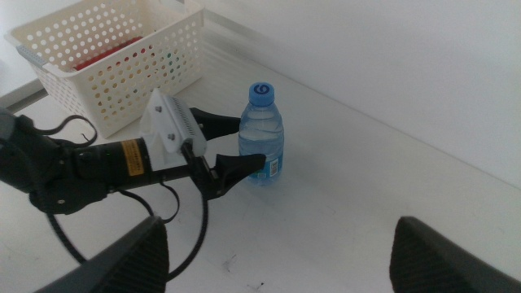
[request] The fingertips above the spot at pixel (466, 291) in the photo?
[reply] Yes.
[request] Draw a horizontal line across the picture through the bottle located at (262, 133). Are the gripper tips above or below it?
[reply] Below.
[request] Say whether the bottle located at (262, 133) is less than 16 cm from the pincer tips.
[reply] No.
